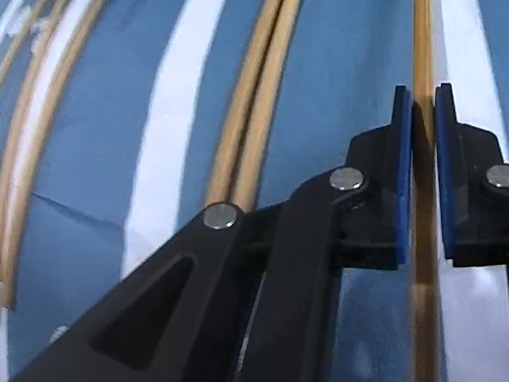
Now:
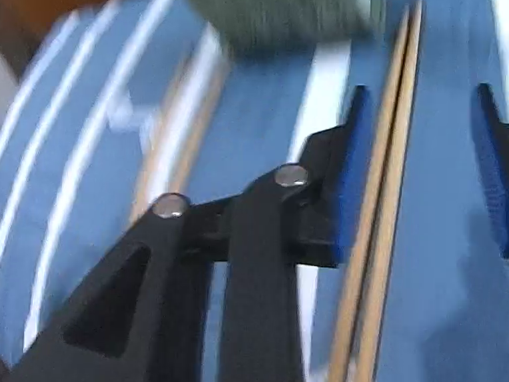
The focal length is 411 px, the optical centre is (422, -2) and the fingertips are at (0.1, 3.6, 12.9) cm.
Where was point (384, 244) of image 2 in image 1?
[256, 138]
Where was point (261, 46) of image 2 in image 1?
out of view
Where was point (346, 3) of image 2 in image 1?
out of view
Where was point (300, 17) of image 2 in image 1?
out of view
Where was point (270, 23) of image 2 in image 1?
out of view
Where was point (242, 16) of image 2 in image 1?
out of view
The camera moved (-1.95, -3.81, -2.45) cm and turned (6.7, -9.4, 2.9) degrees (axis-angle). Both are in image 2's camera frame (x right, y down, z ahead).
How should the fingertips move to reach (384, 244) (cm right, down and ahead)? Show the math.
Match in image 1: (256, 138)
Lens distortion: too large to triangulate
Depth ≈ 16.9 cm
Right of the camera ≈ -1.8 cm
Down from the camera ≈ 11.7 cm
Offset = (right, down, depth) - fingertips = (-1.8, 11.7, 16.9) - (0.1, 3.6, 12.9) = (-1.9, 8.1, 4.0) cm
Would the fingertips close on that exact spot? no
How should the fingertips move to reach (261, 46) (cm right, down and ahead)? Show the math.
Match in image 1: out of view, so can't triangulate
Depth ≈ 28.2 cm
Right of the camera ≈ -11.8 cm
Down from the camera ≈ 3.5 cm
Offset = (right, down, depth) - fingertips = (-11.8, 3.5, 28.2) - (0.1, 3.6, 12.9) = (-11.9, -0.1, 15.3) cm
Would the fingertips close on that exact spot? no
